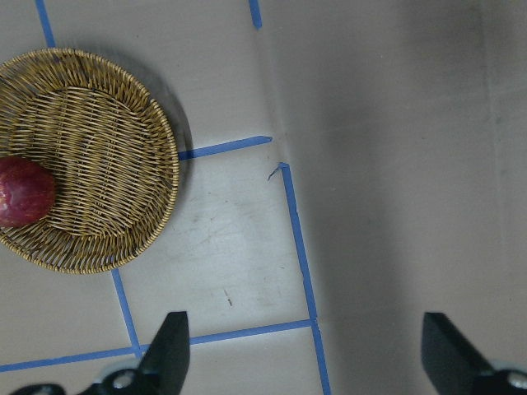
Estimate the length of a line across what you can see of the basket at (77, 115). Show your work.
True span ≈ 24.2 cm
Edges: (89, 53), (89, 272)
Apparent span = 272 - 53 = 219 px
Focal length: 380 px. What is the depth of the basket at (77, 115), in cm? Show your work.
Distance from the camera = focal length * true span / apparent span = 380 * 24.2 / 219 = 42.0 cm
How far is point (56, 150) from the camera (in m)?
0.45
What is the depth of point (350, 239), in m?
0.46
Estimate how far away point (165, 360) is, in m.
0.12
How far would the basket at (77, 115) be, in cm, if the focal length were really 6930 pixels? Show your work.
Distance from the camera = focal length * true span / apparent span = 6930 * 24.2 / 219 = 765.8 cm
